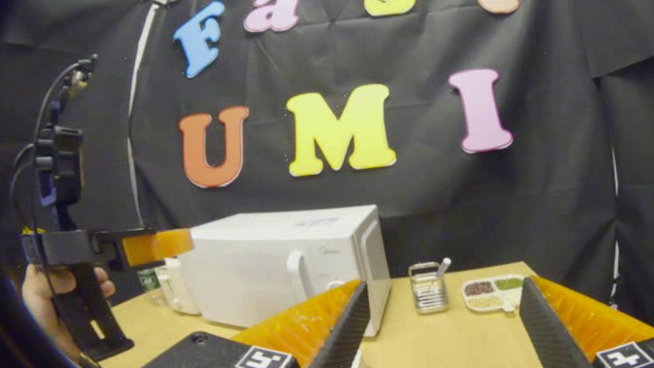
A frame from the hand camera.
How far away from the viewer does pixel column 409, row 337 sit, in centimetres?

approx. 51.6 centimetres

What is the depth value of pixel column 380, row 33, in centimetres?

approx. 91.5 centimetres

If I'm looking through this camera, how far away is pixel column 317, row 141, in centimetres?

approx. 99.0 centimetres

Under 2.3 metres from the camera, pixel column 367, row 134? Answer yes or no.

yes

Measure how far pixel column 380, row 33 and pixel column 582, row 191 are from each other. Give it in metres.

approx. 0.896 metres

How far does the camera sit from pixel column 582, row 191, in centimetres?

approx. 70.7 centimetres

